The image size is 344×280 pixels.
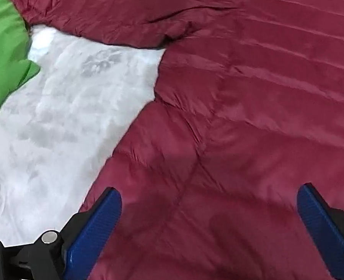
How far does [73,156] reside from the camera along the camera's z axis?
250 mm

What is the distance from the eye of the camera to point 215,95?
0.771 ft

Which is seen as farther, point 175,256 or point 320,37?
point 320,37

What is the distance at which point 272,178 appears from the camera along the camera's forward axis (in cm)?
18.3

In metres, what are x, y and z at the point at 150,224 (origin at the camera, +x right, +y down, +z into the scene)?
(-0.019, 0.069, 0.187)

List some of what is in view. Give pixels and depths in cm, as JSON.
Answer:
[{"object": "pale floral bed cover", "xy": [54, 120], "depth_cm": 28.0}]

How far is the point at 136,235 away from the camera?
0.603 feet

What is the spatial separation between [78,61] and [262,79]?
10.51 inches

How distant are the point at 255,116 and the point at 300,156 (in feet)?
0.188

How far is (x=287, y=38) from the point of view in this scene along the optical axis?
0.851ft

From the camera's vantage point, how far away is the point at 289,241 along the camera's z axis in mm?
154

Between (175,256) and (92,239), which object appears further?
(175,256)

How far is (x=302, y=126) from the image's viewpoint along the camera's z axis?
200mm

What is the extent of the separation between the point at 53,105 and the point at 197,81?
199 millimetres

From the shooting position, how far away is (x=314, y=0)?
280 millimetres

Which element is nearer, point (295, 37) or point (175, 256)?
point (175, 256)

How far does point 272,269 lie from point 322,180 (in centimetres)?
8.6

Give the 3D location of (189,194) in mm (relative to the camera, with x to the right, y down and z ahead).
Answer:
(14, 45, 194)
